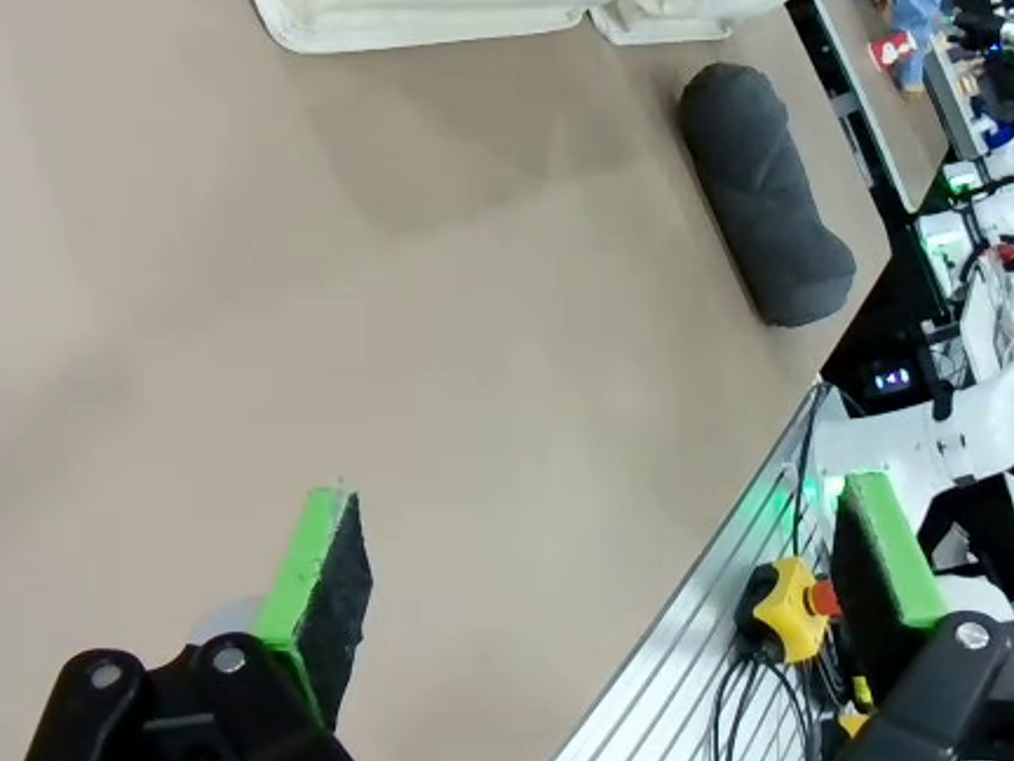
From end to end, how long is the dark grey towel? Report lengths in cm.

Roughly 21.0 centimetres

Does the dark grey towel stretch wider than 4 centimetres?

Yes

